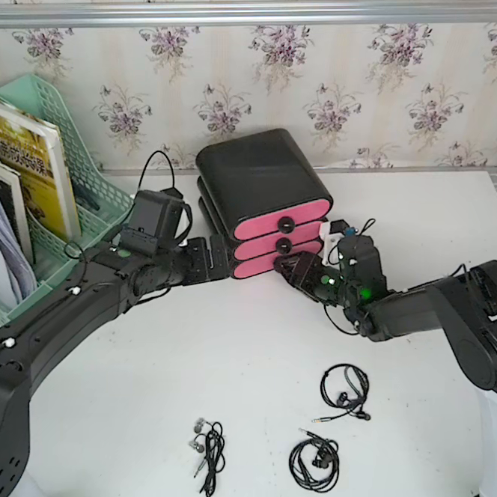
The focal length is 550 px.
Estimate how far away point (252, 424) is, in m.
0.874
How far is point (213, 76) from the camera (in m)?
1.096
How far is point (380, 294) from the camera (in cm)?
85.8
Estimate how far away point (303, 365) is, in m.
0.939
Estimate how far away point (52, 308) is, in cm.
54.2
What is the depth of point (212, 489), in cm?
80.3
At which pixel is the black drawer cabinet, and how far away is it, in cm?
(242, 176), 99.8 cm
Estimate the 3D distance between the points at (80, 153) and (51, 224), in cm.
15.2
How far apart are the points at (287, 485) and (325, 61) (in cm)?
76.3
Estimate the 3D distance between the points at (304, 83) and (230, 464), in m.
0.724
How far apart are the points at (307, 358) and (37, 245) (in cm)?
56.5
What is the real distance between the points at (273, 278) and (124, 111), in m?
0.472
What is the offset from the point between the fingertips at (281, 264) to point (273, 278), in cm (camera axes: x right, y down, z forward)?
-1.3, 2.7, 1.2
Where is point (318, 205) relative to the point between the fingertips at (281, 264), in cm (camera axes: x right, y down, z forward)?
5.9, -10.9, -7.7
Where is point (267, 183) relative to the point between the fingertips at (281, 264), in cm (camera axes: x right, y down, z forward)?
-2.8, -15.1, -3.9
